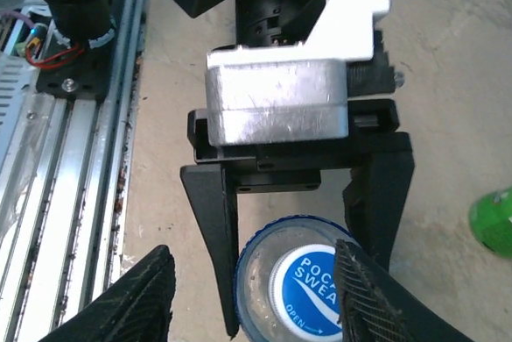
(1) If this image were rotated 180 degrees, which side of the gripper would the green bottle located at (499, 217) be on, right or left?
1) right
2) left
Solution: 2) left
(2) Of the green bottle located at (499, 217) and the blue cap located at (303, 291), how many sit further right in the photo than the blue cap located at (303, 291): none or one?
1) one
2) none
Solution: 1) one
